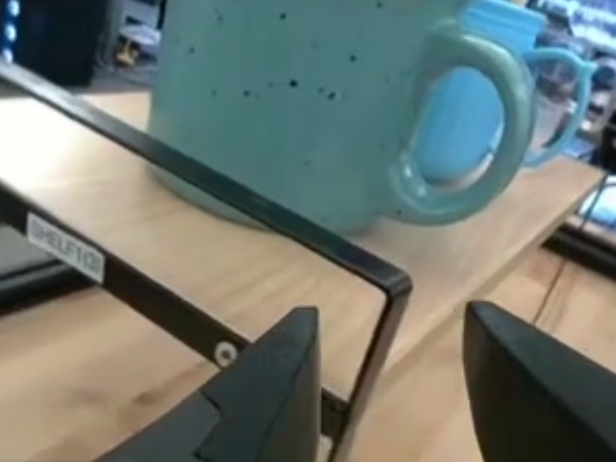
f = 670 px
From the viewpoint of this photo, the spot at <139, 411> is 34.7 centimetres away.
Comparing the spot at <524, 130> and the spot at <198, 308>, the smaller distance from the camera belongs to the spot at <198, 308>.
From the viewpoint of this photo, the spot at <89, 69> is 360.1 centimetres away.
The distance from the camera to the spot at <134, 339> is 40.0 centimetres.
